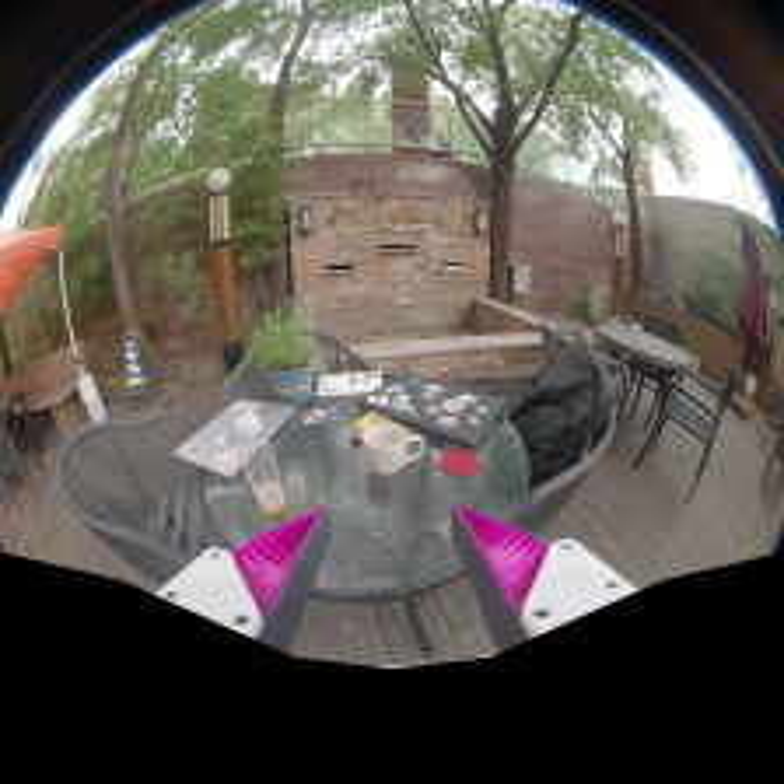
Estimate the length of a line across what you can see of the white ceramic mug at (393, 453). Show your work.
True span ≈ 10.6 cm
Opposite edges: (393, 425), (393, 474)
Span in pixels = 474 − 425 = 49 px
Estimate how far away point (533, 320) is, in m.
2.994
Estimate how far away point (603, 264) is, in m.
3.920
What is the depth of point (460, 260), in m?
3.616
